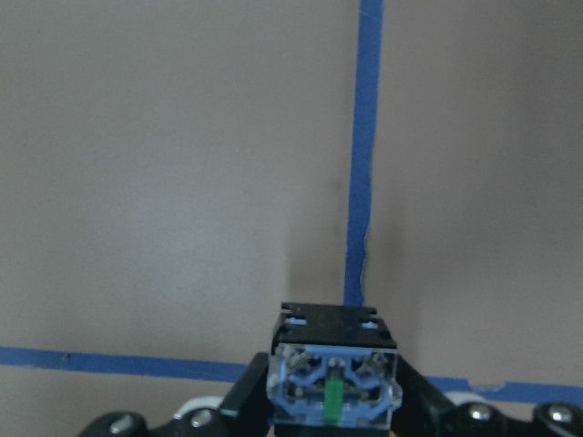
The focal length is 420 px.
From the viewpoint of this photo, the surface at 130,417 is 105 millimeters away.
The camera is separated from the surface at 169,416 by 206 millimeters.
The distance separating the surface at 130,417 and the surface at 545,398 is roughly 179 millimeters.
The depth of the surface at 232,381 is 201 millimeters.
The surface at 293,39 is at a depth of 181 millimeters.
The actual distance between the surface at 377,182 and the surface at 293,39 is close to 71 millimeters.
From where the picture was taken, the surface at 377,182 is about 185 millimeters away.
